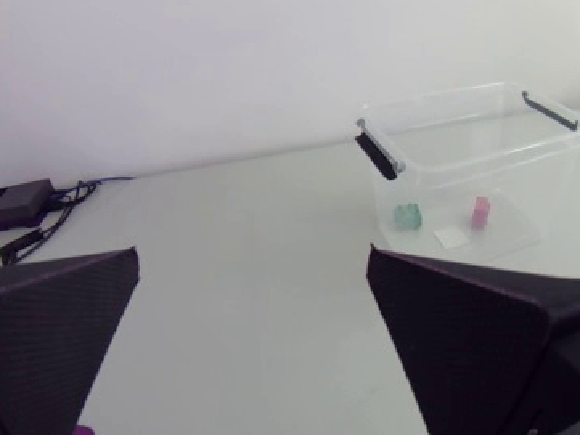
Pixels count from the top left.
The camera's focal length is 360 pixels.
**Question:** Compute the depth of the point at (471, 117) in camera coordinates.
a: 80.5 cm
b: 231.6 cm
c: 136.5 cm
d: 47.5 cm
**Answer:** d

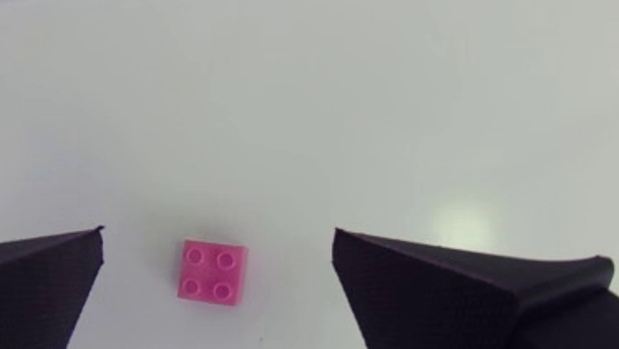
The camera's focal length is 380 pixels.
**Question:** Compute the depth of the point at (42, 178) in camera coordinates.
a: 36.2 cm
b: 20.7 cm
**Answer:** b

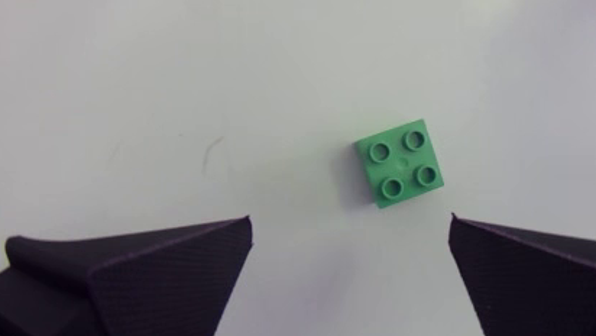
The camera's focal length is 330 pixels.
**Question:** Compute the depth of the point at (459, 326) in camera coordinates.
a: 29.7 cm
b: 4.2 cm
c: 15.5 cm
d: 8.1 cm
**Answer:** c

